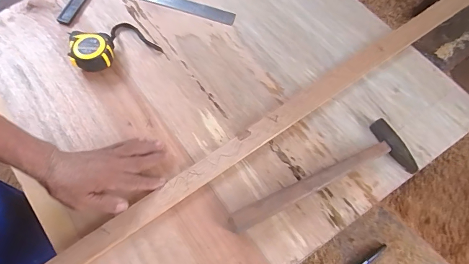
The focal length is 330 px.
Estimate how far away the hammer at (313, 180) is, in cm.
48.4
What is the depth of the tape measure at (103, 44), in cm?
58.0
